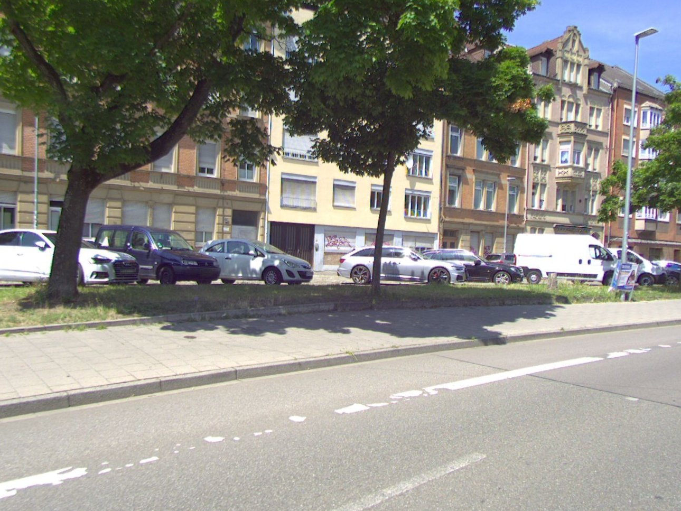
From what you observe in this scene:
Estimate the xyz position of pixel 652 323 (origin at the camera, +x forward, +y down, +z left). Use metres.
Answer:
(13.61, 1.64, -7.76)

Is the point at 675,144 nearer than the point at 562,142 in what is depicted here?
Yes

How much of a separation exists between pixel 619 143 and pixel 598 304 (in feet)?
126

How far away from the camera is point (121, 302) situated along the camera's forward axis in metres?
9.55

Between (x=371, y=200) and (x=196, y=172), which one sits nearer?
(x=196, y=172)

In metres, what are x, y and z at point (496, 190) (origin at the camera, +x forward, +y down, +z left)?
(40.93, -4.76, -11.85)

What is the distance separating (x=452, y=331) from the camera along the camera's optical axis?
10195 mm

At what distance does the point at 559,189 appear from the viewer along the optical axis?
1775 inches

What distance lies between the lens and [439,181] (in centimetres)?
3733

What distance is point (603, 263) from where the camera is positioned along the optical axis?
84.4 ft

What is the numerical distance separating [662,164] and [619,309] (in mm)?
10236

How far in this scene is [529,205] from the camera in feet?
141

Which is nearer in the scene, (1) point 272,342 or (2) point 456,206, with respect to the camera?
(1) point 272,342

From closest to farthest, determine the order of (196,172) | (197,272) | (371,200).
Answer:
(197,272), (196,172), (371,200)

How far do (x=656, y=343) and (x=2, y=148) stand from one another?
80.8 ft

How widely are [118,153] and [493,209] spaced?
116ft

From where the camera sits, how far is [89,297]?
940 centimetres

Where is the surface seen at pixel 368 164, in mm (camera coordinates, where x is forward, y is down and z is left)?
(13957, -2298, -719)

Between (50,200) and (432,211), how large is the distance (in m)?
24.0

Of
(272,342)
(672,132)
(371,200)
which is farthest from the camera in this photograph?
(371,200)

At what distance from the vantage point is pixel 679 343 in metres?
10.3

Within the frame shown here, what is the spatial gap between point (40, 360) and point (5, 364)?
38 centimetres

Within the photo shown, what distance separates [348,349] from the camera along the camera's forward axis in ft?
25.9
